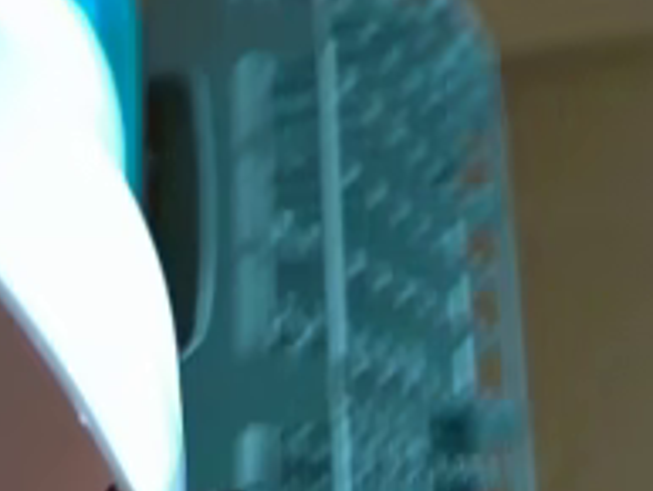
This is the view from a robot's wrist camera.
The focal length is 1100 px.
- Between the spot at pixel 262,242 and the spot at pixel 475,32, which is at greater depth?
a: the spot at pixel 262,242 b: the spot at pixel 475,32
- b
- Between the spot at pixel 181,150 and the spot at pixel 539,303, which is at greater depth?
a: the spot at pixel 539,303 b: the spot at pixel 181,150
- a
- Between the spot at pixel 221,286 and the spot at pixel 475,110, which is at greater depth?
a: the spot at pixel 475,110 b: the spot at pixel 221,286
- a
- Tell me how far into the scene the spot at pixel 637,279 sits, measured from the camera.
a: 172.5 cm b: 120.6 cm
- b
